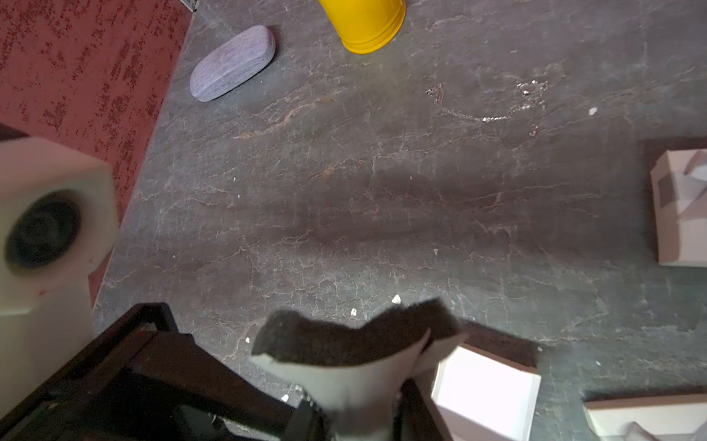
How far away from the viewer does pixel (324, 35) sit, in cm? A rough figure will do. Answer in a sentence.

Pixel (324, 35) is at a depth of 45 centimeters.

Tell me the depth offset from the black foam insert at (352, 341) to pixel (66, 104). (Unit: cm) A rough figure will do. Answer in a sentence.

The depth of pixel (66, 104) minus the depth of the black foam insert at (352, 341) comes out to 45 centimeters.

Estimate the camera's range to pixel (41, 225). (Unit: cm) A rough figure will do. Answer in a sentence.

In this image, the depth of pixel (41, 225) is roughly 7 centimeters.

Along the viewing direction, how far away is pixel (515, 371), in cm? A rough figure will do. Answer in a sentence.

The z-distance from the camera to pixel (515, 371) is 25 centimeters.

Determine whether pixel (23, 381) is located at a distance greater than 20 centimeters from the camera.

Nope.

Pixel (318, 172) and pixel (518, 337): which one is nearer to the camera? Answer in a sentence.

Comparing pixel (318, 172) with pixel (518, 337), the nearer to the camera is pixel (518, 337).

